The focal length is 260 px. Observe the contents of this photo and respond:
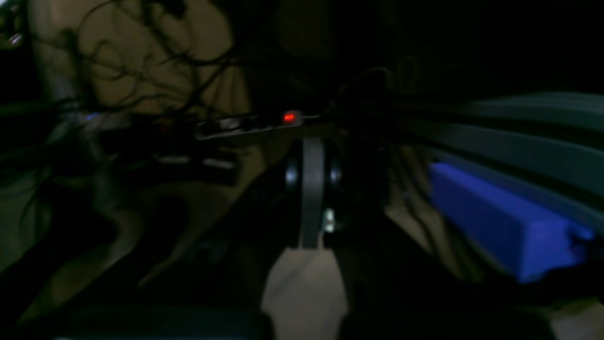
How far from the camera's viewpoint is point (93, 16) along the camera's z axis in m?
0.22

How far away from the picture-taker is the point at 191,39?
0.22 m
